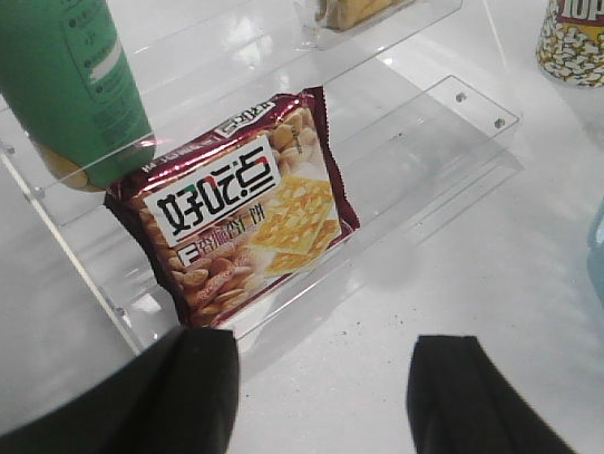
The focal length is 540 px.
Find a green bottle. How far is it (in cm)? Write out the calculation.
Position in the image: (52, 56)
Opposite edges: (9, 104), (128, 62)
Apparent span = √((128 − 9)² + (104 − 62)²) = 126 px
True span ≈ 6.3 cm
Depth = focal length × true span / apparent span = 540 × 6.3 / 126 = 27.0 cm
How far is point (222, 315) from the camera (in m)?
0.358
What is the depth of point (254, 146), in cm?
31.9
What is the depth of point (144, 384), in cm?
9.0
